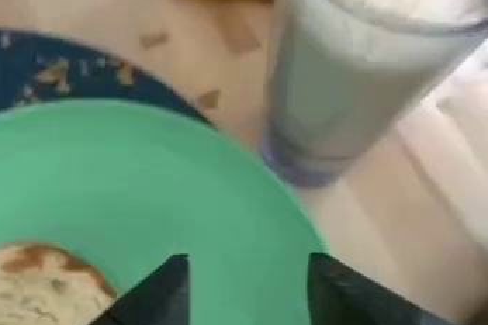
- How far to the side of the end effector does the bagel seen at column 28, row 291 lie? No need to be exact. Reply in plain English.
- Close to 99 mm left.
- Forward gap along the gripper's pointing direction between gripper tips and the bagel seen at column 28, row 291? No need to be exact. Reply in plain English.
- About 85 mm.
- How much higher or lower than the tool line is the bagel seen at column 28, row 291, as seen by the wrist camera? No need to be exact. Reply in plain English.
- The bagel seen at column 28, row 291 is 57 mm down.
